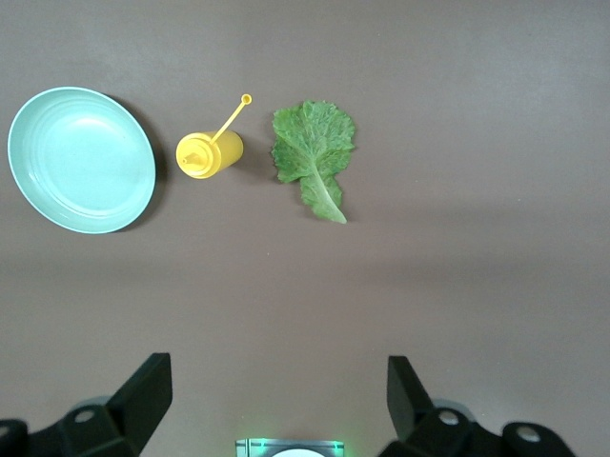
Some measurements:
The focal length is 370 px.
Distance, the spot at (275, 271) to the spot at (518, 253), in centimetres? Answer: About 36.9 cm apart.
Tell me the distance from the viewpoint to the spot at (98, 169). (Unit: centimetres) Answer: Close to 52.4 cm.
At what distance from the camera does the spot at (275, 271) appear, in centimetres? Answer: 56.9 cm, roughly.
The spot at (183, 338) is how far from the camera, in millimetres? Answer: Around 602 mm.
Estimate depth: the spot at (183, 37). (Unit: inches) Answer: The camera is 18.9 in from the spot at (183, 37).
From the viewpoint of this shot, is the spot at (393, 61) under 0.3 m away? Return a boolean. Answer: false
